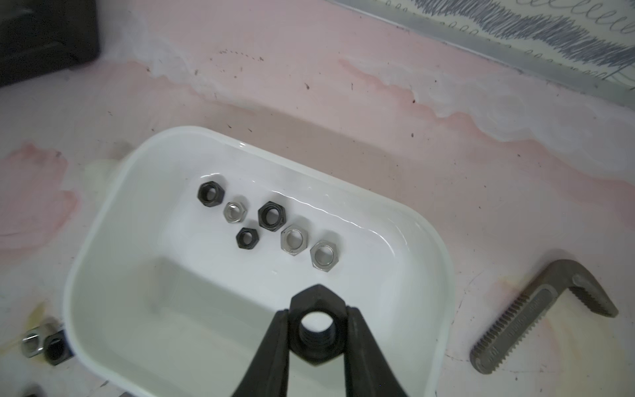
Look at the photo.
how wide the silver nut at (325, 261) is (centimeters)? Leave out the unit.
2.4
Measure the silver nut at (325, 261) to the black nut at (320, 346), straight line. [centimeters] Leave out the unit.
11.8
